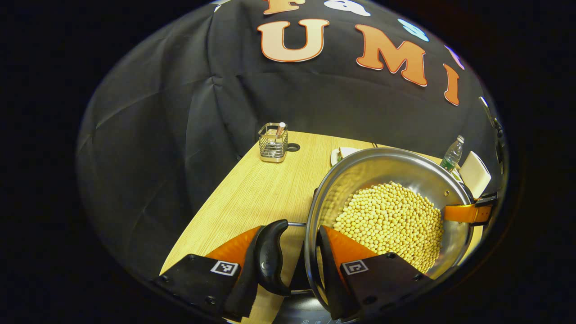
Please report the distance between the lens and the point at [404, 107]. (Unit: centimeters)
Approx. 34.0 cm
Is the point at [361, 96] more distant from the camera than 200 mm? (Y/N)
Y
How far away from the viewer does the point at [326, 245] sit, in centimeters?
Approx. 8.4 cm
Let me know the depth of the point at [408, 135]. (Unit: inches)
Approx. 15.4 in
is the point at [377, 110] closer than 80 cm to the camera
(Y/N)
Y
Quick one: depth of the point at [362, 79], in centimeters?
Approx. 34.6 cm
